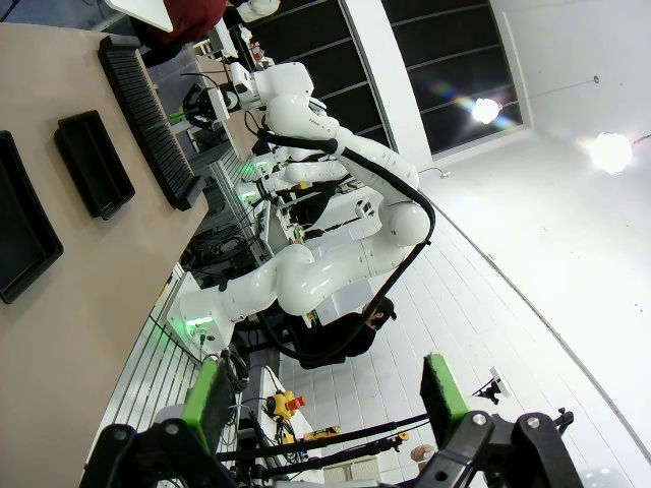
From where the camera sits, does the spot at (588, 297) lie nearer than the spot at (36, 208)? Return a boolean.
false
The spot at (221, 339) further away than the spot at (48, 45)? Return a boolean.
true
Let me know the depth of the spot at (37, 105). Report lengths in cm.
I'd say 42.7 centimeters.
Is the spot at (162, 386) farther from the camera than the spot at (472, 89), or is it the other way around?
That's the spot at (472, 89).
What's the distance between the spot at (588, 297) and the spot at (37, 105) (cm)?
Roughly 296.5 centimeters in a straight line.
